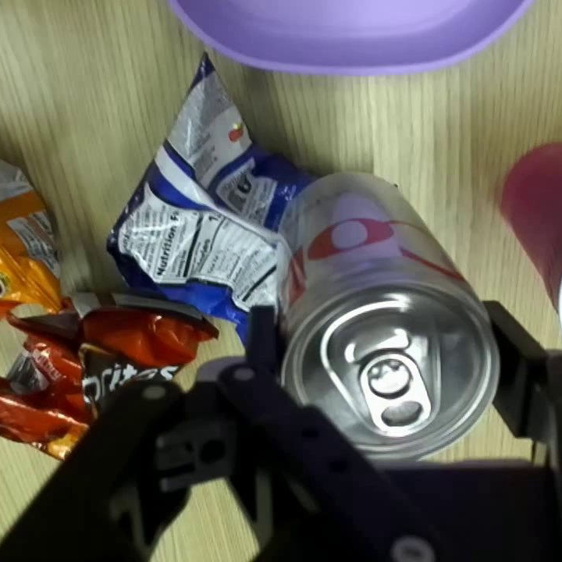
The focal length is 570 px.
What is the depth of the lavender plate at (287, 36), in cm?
26.3
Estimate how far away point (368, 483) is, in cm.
8.0
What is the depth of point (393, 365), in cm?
14.7
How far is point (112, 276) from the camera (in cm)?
35.1
